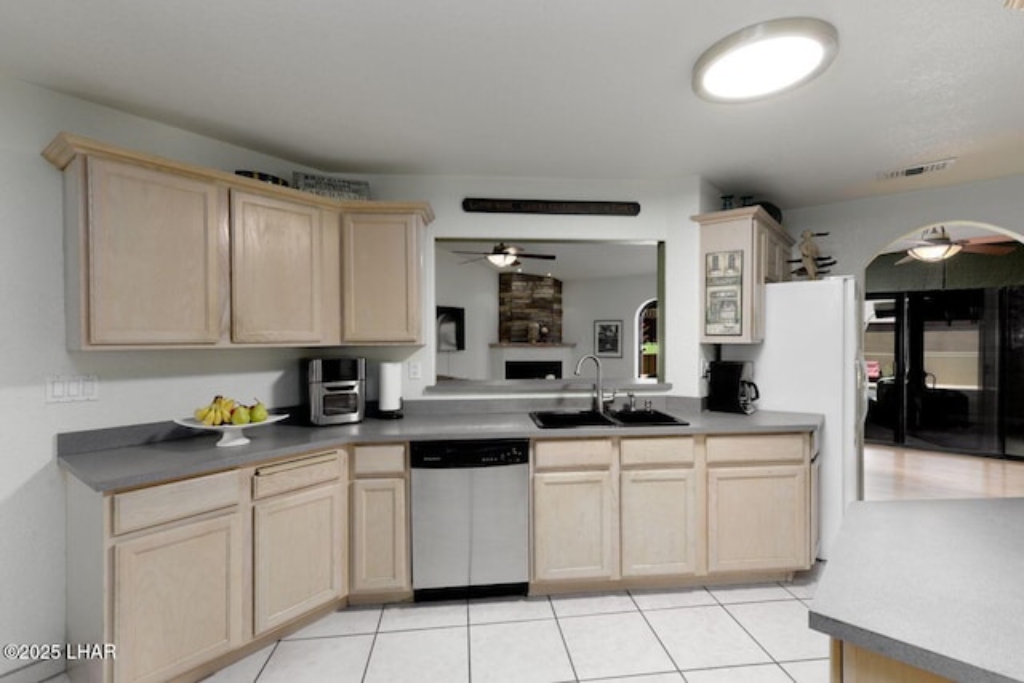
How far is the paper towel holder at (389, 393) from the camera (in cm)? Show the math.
Opposite edges: (390, 361), (390, 418)
Physical size ≈ 33.5 cm
Size in the image = 418 − 361 = 57 px
Focal length ≈ 460 px
Distance = focal length × physical size / size in the image = 460 × 33.5 / 57 = 270.4 cm
